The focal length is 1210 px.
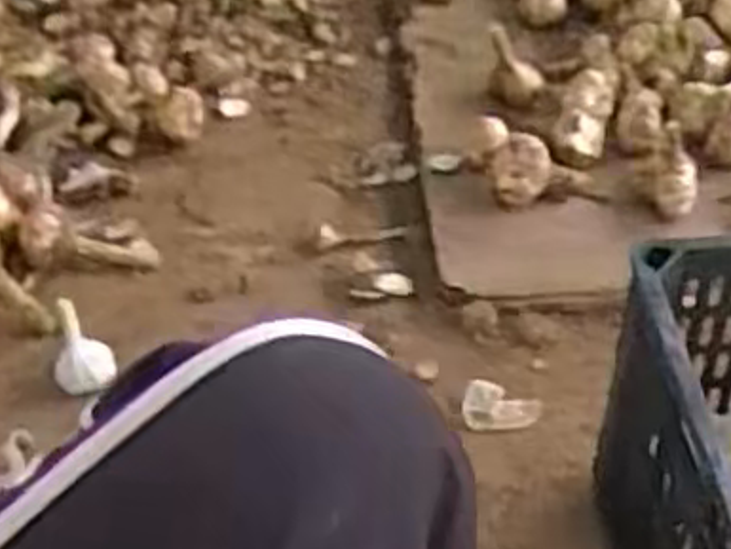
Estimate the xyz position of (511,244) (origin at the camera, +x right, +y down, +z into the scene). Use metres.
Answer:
(0.137, -0.027, 1.123)

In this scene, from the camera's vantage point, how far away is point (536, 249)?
3.666ft

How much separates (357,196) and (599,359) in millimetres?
330

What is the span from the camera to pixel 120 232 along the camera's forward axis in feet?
3.939

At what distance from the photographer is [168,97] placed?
130.7 cm

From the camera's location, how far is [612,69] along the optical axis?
1.270 meters

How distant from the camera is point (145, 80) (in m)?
1.340

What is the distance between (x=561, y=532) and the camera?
884 mm

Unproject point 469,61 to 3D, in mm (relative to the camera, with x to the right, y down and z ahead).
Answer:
(113, -218, 1288)

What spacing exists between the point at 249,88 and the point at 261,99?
1.8 centimetres

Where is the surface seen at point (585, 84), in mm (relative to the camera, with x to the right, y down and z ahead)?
(231, -196, 1264)

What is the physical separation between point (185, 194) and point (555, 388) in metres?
0.437

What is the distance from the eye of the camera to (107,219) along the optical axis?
1221mm

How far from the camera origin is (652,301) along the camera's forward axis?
73.2 centimetres

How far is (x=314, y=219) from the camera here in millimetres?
1206

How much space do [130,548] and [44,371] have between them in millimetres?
688

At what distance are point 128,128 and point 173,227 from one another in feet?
0.435
